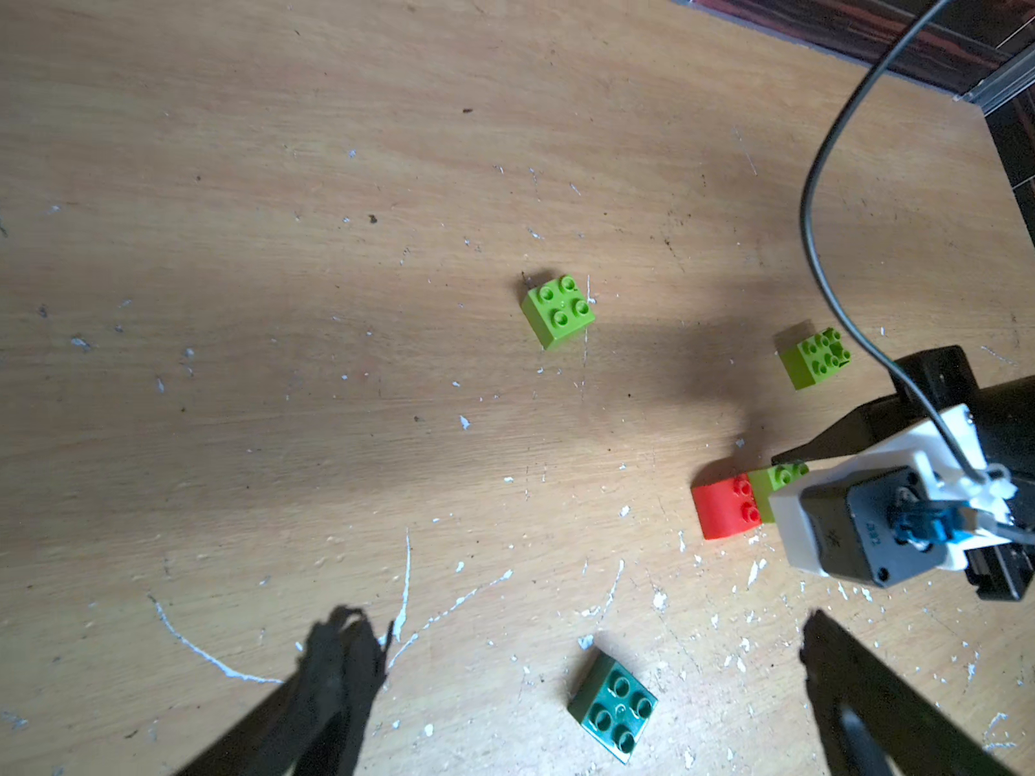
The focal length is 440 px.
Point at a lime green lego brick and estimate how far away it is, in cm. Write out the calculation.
Location: (557, 311)
Opposite edges: (530, 324), (584, 294)
Size in pixels = sqrt((584 - 530)**2 + (324 - 294)**2) = 62 px
Real size ~ 3.7 cm
Distance from the camera = focal length * real size / size in pixels = 440 * 3.7 / 62 = 26.3 cm
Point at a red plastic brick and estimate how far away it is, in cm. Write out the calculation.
Location: (725, 502)
Opposite edges: (698, 516), (754, 500)
Size in pixels = sqrt((754 - 698)**2 + (516 - 500)**2) = 58 px
Real size ~ 3.8 cm
Distance from the camera = focal length * real size / size in pixels = 440 * 3.8 / 58 = 28.8 cm
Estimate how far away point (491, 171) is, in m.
0.29
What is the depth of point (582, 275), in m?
0.30
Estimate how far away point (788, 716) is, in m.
0.28
